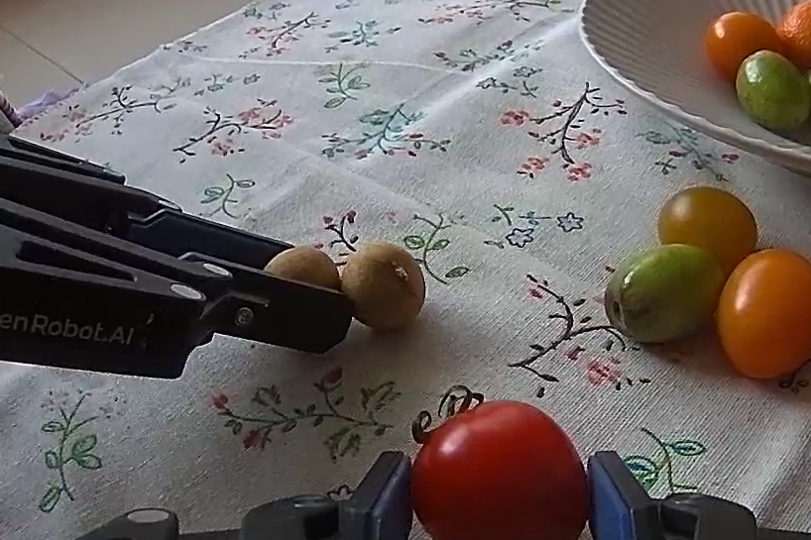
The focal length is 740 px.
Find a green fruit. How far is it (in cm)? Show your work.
Location: (660, 296)
Opposite edges: (650, 249), (679, 337)
Size in pixels = sqrt((679 - 650)^2 + (337 - 249)^2) = 93 px
Physical size ≈ 2.5 cm
Depth = focal length * physical size / size in pixels = 740 * 2.5 / 93 = 19.9 cm
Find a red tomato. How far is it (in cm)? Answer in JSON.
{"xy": [501, 492], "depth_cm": 13.3}
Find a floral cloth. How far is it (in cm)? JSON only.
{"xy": [423, 99], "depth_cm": 31.8}
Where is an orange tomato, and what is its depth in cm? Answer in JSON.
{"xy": [770, 314], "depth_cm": 18.2}
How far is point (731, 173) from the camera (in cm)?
26.7
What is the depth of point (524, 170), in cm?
27.5
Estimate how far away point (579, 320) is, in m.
0.215
